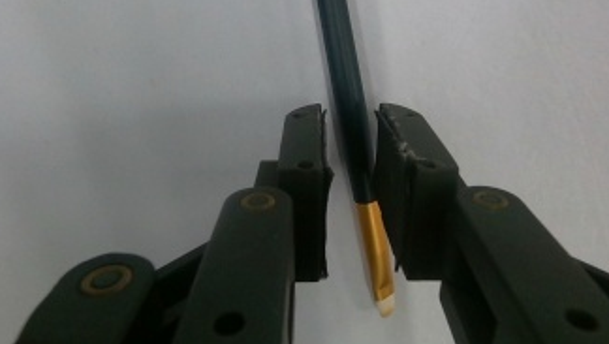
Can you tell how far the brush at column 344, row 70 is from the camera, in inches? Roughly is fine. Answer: About 4 in.
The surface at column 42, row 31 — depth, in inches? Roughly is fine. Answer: Roughly 4 in.
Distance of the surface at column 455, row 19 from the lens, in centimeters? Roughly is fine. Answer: Close to 10 cm.
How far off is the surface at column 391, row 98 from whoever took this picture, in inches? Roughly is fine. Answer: Close to 4 in.
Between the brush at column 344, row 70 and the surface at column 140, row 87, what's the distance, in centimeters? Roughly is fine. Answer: approx 5 cm
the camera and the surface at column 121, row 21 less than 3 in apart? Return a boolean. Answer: false
